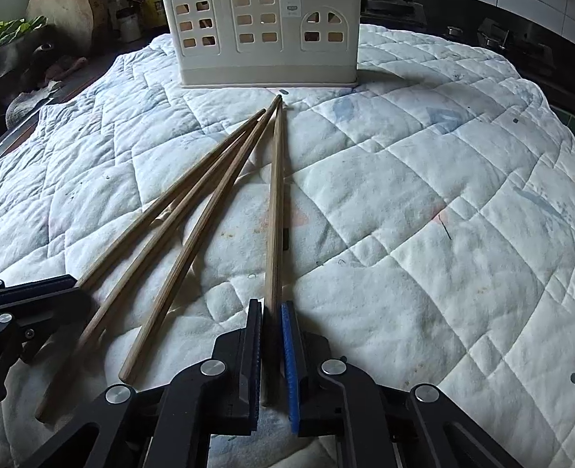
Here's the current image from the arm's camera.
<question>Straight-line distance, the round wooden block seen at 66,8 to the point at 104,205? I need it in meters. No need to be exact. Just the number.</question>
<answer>0.78</answer>
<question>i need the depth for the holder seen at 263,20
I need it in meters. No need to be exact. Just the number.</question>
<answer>0.23</answer>
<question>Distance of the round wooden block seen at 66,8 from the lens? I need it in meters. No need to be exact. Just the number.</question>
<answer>0.46</answer>
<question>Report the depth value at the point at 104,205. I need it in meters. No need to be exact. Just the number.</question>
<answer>0.18</answer>
